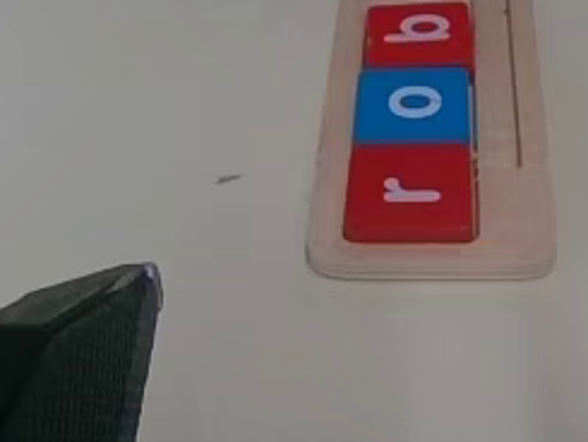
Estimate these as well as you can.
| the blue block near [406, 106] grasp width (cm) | 3.0 |
